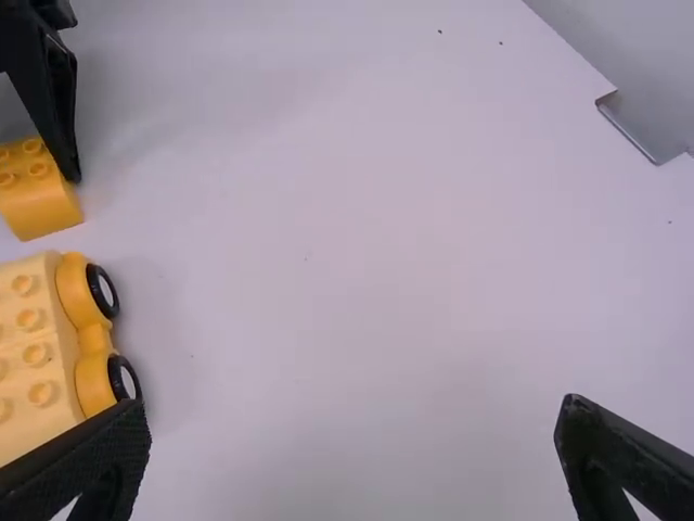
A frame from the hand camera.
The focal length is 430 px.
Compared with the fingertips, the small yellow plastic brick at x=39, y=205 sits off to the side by 16.3 centimeters to the left.
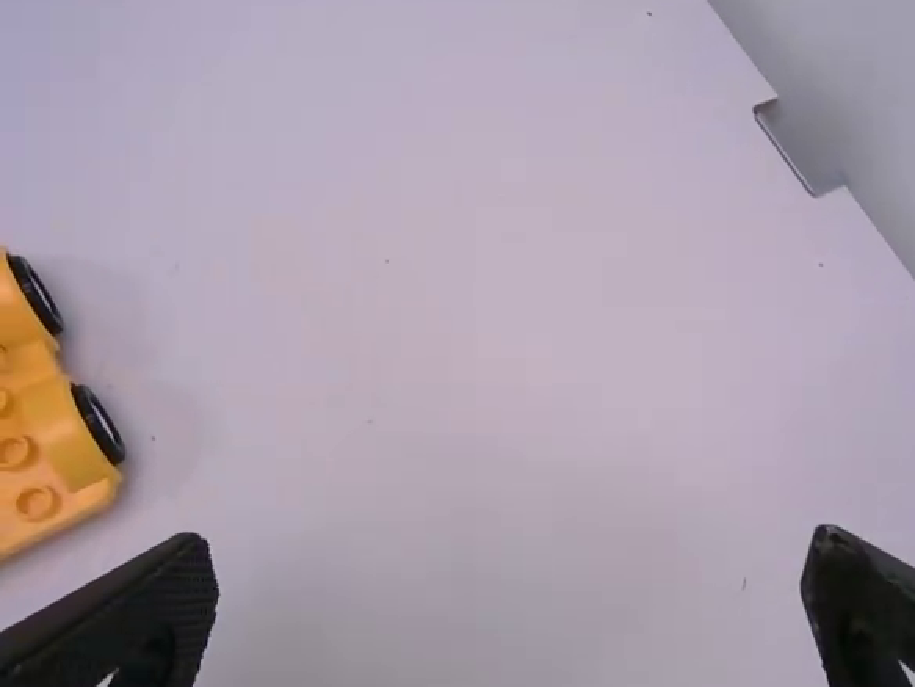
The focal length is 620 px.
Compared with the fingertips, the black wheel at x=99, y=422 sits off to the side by 12.2 centimeters to the left.
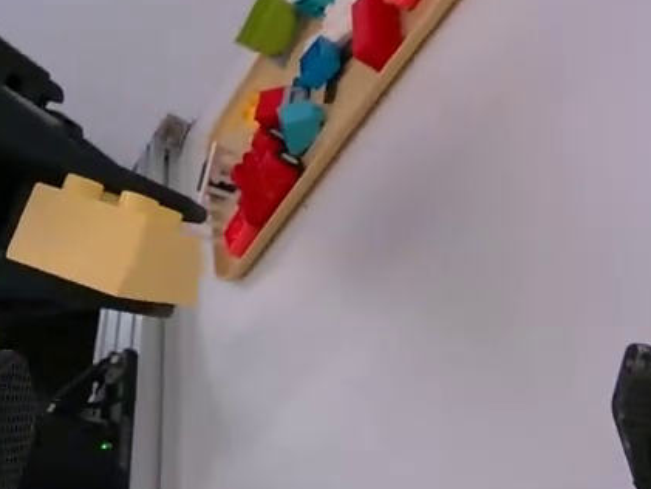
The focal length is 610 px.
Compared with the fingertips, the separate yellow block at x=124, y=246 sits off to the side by 4.6 centimeters to the left.
